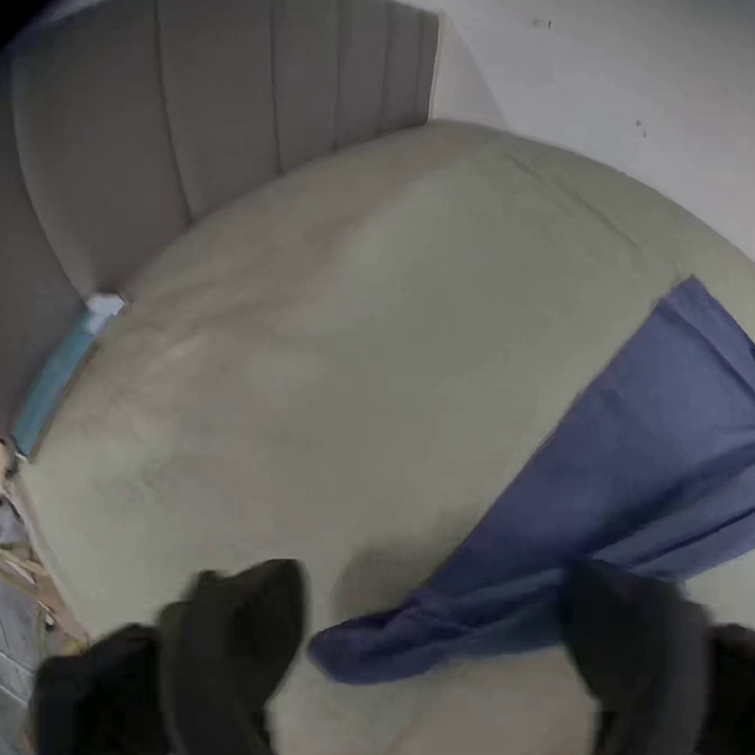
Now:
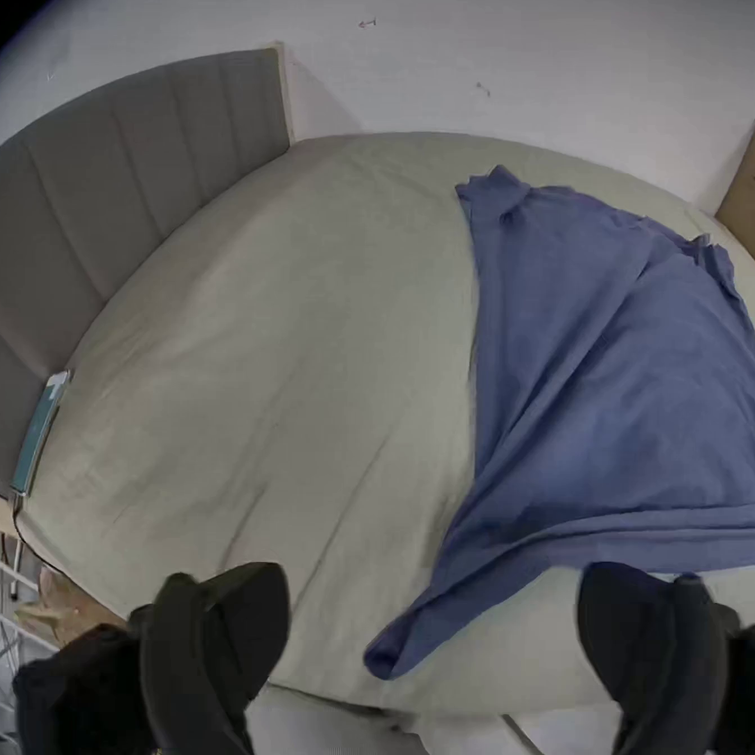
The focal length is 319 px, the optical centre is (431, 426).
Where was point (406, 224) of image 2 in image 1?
[607, 261]
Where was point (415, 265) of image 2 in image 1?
[632, 324]
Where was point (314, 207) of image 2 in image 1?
[491, 195]
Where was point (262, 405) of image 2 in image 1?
[480, 479]
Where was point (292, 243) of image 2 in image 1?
[478, 231]
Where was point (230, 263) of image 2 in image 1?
[390, 225]
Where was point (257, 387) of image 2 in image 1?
[470, 444]
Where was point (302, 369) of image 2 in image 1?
[535, 437]
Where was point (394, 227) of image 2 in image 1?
[596, 260]
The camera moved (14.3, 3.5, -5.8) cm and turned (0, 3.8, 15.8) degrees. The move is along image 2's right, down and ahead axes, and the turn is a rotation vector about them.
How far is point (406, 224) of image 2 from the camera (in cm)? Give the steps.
In image 1: (607, 261)
Lens distortion: too large to triangulate
Depth: about 34.3 cm
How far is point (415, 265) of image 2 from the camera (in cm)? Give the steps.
In image 1: (632, 324)
Lens distortion: too large to triangulate
Depth: about 29.8 cm
